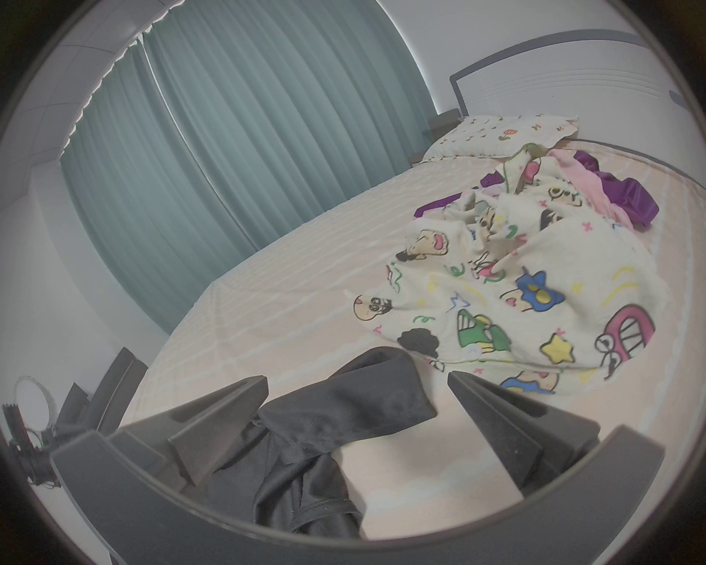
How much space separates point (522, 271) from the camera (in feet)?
0.376

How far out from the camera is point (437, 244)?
162mm

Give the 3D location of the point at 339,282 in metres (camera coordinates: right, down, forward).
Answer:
(-0.022, 0.000, 0.338)

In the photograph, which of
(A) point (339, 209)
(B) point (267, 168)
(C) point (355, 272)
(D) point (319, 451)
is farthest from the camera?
(B) point (267, 168)

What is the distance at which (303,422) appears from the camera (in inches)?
5.10

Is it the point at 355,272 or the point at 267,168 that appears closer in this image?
the point at 355,272

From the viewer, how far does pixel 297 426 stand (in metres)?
0.128

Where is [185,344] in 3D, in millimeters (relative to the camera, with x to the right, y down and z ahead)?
(-548, 203, 484)

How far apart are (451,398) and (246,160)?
1530 mm

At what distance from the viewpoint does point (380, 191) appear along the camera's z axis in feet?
2.582

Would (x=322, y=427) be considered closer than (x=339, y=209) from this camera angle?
Yes

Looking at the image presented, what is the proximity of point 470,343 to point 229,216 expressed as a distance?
1.571 m

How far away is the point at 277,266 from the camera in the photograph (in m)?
0.602

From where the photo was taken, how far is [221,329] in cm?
42.5

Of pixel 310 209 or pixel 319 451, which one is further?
pixel 310 209

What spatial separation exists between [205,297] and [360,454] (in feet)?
3.622

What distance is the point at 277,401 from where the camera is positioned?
147mm

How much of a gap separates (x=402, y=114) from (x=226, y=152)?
1265mm

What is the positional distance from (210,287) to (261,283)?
766mm

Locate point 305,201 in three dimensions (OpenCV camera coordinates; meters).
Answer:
(-0.335, -0.581, 1.274)

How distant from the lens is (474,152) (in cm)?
55.9

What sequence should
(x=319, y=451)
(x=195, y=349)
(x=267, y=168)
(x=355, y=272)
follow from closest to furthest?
(x=319, y=451) < (x=355, y=272) < (x=195, y=349) < (x=267, y=168)
